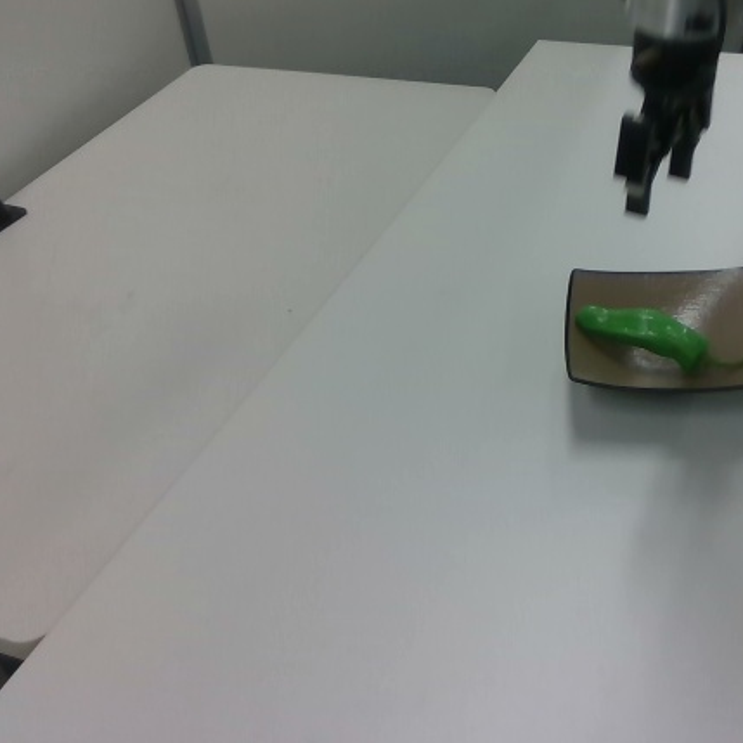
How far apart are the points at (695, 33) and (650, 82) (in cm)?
5.5
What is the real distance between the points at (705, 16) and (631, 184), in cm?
16.0
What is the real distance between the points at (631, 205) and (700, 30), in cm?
16.9
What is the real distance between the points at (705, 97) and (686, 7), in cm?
15.0
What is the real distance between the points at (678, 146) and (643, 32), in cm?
14.4
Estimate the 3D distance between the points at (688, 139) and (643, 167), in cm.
11.6
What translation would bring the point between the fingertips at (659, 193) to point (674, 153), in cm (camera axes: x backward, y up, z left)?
-2.0, 4.1, -1.9
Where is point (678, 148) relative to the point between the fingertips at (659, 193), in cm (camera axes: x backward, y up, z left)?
-1.5, 4.5, -2.1
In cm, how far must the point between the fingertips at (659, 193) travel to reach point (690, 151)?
5.3
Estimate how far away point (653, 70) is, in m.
0.906
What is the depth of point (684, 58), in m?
0.892
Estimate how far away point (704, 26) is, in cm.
86.2
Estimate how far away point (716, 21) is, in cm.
87.3
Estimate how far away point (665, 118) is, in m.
0.929
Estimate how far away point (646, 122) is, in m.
0.902
